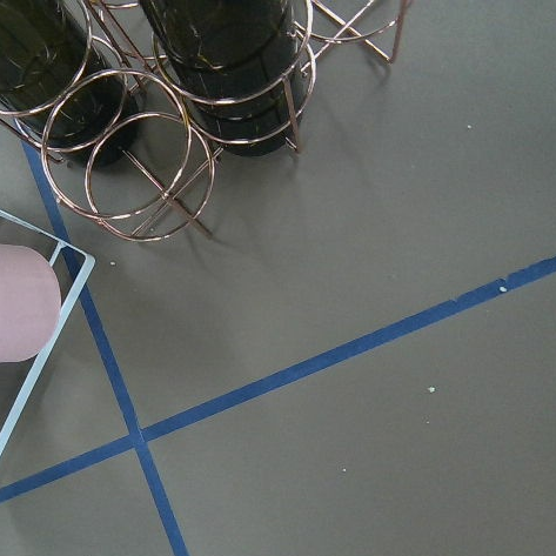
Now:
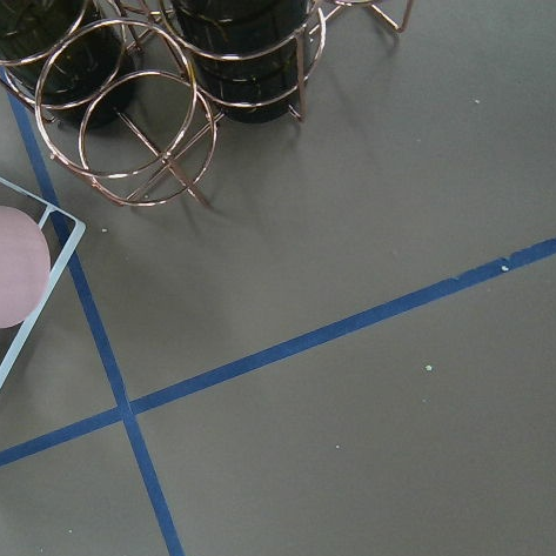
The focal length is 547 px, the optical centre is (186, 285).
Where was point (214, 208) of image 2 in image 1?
[217, 239]
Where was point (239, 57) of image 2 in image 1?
[231, 100]
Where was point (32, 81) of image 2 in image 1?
[40, 128]
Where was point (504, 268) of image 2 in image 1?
[503, 289]
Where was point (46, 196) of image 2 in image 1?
[57, 233]
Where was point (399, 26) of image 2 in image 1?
[389, 57]
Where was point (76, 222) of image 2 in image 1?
[86, 257]
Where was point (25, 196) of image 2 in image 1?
[37, 233]
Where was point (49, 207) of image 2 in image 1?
[61, 243]
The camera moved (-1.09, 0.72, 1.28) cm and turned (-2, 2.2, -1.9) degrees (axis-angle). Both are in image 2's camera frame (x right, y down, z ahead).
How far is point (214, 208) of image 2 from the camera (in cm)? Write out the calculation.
Same point in image 1: (217, 239)
Lens distortion: small
With the camera's turn undone = (217, 239) rotated by (2, -2.2, 1.9) degrees = (198, 220)
Shift in x = 198 - 214 = -16 px
Pixels from centre = 198 - 186 = 12 px
Depth = (focal length · move right - pixels from centre · move ahead) / shift = (547 · (-1.09) - 12 · 1.28) / (-16) = (-596.23 - 15.36) / (-16) = -611.59 / (-16) = 38.2 cm
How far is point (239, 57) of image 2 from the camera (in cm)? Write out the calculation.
Same point in image 1: (231, 100)
Lens distortion: small
With the camera's turn undone = (231, 100) rotated by (2, -2.2, 1.9) degrees = (217, 80)
Shift in y = 80 - 57 = 23 px
Pixels from centre = 80 - 285 = -205 px
Depth = (focal length · move down - pixels from centre · move ahead) / shift = (547 · 0.72 - (-205) · 1.28) / 23 = (393.84 - (-262.4)) / 23 = 656.24 / 23 = 28.5 cm
